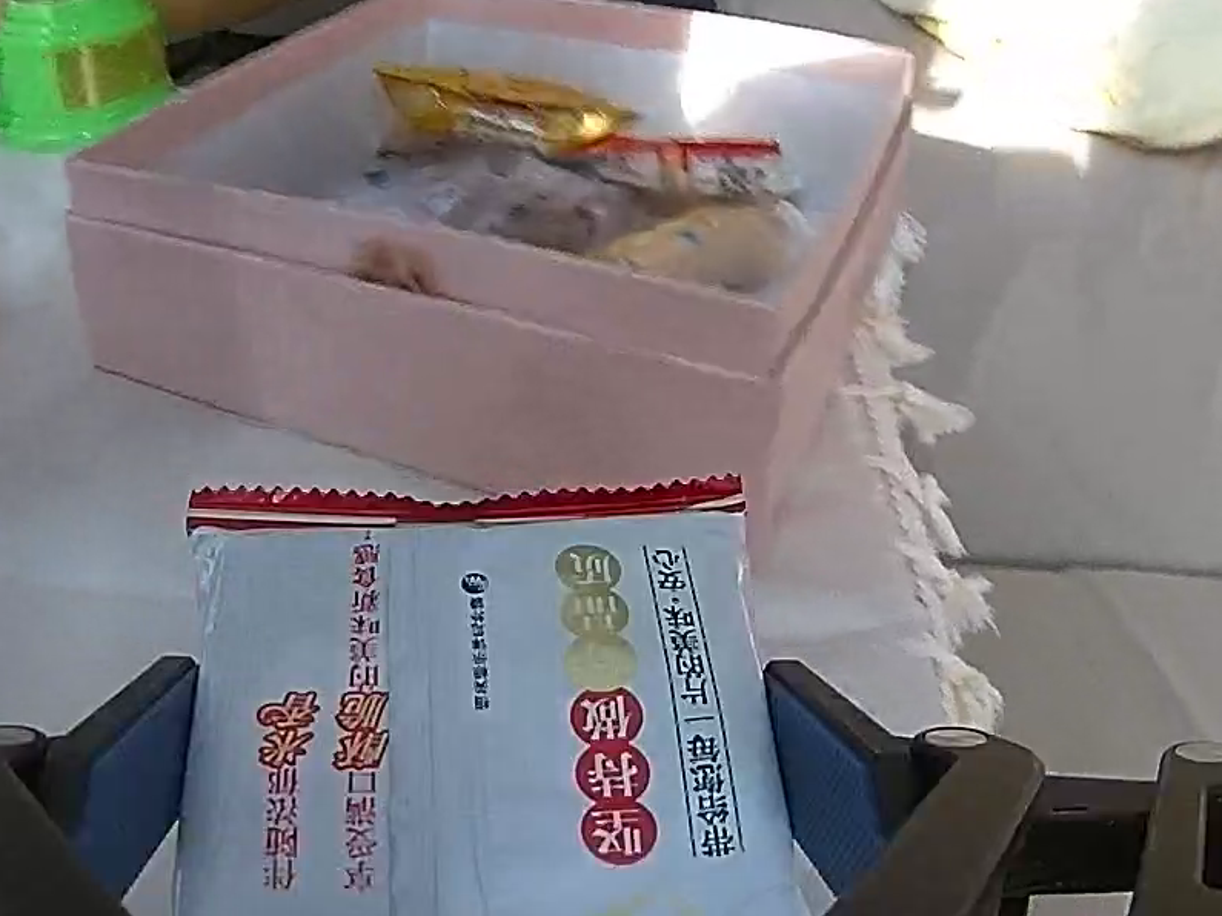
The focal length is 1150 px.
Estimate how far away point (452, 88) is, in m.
0.36
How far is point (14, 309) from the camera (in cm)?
35.8
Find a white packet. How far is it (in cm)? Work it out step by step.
Pixel: (566, 816)
Edges: (189, 756), (771, 745)
Size in the image = sqrt((771 - 189)^2 + (756 - 745)^2) = 582 px
True size ≈ 6.3 cm
Distance from the camera = focal length * true size / size in the image = 1150 * 6.3 / 582 = 12.4 cm
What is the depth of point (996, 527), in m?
0.40
